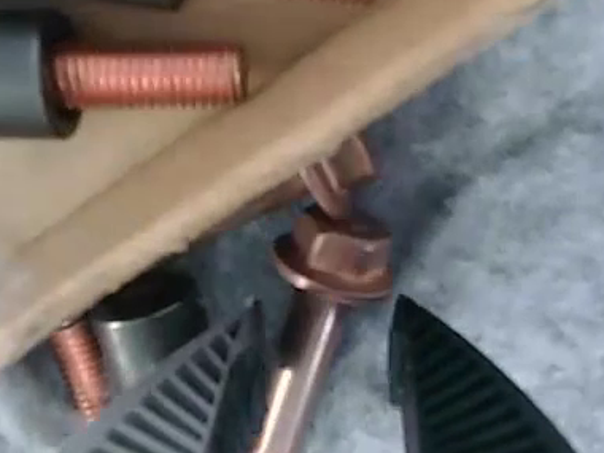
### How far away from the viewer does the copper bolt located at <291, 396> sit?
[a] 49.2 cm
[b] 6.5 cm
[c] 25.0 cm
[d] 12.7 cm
d

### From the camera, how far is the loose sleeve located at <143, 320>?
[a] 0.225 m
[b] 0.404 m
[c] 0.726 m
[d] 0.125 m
d

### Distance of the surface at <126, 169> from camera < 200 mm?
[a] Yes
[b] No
a

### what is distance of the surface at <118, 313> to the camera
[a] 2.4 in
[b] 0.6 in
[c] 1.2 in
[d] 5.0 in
d

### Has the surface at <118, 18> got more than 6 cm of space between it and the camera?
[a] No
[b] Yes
b

